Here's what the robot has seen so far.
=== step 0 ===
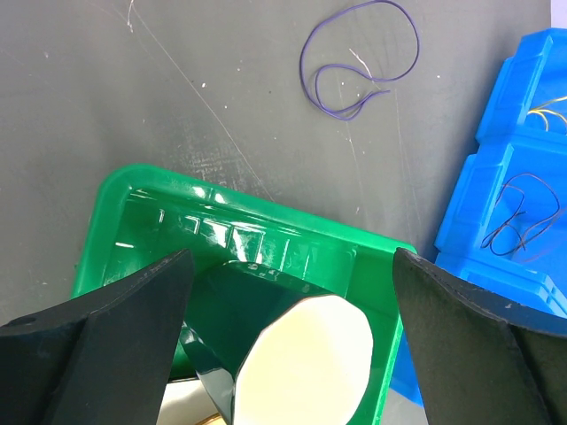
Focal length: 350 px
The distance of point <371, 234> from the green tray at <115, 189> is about 6.9in.
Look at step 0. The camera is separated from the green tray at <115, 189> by 6.1in.
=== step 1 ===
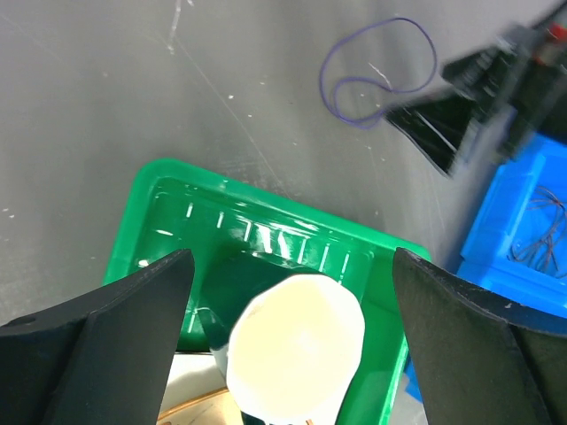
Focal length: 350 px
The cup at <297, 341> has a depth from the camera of 7.3in.
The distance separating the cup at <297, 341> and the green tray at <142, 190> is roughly 4.7in.
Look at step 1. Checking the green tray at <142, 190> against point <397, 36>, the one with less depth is the green tray at <142, 190>.
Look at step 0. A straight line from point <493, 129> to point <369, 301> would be 10.4in long.
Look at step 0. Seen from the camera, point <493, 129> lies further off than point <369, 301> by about 3.7in.
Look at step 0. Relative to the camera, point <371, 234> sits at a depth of 10.1in.
